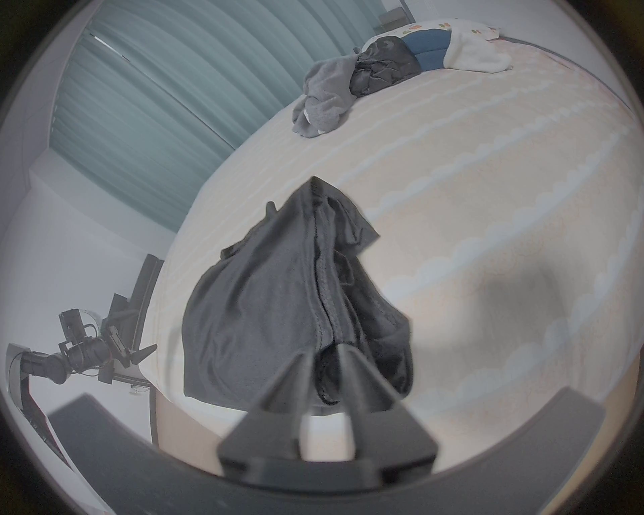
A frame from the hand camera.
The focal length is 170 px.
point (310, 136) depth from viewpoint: 31.7 centimeters
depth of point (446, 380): 7.2 centimeters
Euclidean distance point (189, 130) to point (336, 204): 183.9 centimeters
